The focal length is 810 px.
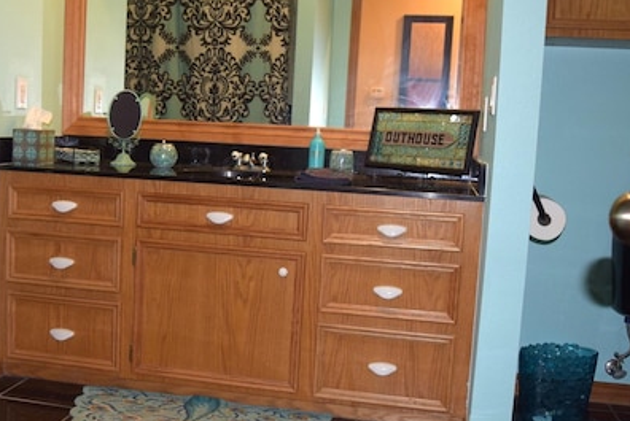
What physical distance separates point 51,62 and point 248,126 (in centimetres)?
90

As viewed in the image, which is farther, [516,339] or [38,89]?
[38,89]

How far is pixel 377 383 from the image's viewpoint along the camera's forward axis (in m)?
2.86

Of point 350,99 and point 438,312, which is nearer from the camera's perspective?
point 438,312

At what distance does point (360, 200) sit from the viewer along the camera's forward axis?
283 cm

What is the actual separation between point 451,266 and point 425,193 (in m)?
0.27

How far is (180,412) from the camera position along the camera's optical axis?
113 inches

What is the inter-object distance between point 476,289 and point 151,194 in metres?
1.21

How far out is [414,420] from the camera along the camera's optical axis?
2.87m

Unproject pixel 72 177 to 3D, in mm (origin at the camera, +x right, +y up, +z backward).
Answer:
(-920, 127, -3000)

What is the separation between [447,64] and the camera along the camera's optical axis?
3259 mm

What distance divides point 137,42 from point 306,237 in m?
1.30

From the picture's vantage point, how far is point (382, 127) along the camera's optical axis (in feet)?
10.7

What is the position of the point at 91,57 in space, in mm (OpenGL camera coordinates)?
(-988, 676, -3501)

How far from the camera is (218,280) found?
2922 millimetres

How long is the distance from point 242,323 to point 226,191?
19.0 inches

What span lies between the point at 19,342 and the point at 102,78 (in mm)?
1201

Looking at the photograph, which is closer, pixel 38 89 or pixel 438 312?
pixel 438 312

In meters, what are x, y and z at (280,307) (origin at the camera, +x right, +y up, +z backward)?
(-0.12, -0.35, -2.89)

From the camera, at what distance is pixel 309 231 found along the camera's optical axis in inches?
112

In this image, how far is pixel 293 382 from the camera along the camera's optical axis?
291 cm
